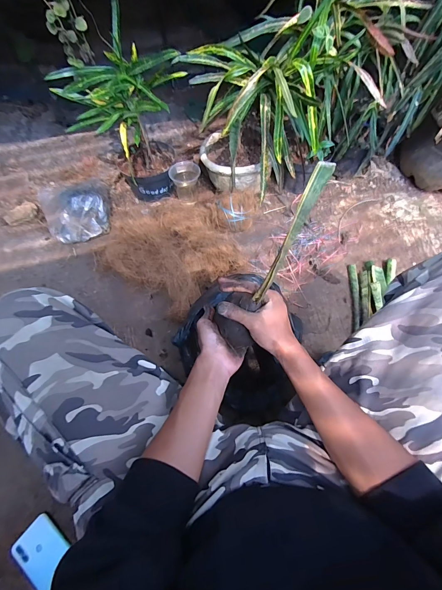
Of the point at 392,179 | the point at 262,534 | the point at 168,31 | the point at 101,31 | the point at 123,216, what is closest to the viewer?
the point at 262,534

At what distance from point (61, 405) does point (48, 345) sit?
0.245ft

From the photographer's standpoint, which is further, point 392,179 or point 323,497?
point 392,179

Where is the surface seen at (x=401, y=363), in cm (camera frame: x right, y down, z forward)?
(23.0, 8.7, 37.7)

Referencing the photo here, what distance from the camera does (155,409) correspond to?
1.341ft

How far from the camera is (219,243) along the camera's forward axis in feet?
2.414

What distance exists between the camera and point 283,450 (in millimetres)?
374

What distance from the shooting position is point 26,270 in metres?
0.852

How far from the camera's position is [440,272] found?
396mm

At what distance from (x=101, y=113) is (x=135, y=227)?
0.898 feet

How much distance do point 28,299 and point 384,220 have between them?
3.036ft

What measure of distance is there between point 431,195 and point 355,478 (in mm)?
935

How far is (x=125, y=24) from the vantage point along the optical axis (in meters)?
0.996

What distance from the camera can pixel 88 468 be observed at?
0.353 metres

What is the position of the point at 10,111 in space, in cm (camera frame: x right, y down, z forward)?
(-81.9, -71.6, 114.5)

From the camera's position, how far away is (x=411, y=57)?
570mm

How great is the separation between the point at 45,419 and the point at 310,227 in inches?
30.73

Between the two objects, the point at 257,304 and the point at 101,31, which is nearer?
the point at 257,304

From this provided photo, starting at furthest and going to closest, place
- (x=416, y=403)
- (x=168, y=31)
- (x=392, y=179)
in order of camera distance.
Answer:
(x=168, y=31), (x=392, y=179), (x=416, y=403)

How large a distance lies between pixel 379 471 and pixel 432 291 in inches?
9.10

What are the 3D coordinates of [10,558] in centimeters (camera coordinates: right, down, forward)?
(-38.4, 48.0, 55.9)

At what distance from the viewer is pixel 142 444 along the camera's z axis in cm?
38.4
